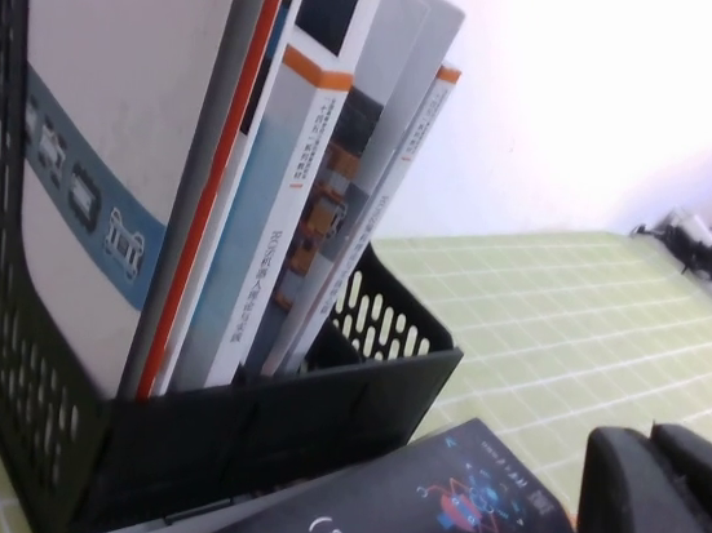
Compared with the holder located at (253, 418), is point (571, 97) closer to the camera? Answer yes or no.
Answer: No.
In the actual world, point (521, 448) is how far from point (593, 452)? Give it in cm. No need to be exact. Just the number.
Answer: 57
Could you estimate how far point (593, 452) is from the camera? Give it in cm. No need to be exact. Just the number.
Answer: 11
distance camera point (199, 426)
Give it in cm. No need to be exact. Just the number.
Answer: 40
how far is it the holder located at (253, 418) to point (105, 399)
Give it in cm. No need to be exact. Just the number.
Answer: 9
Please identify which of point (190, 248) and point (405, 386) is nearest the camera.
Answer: point (190, 248)
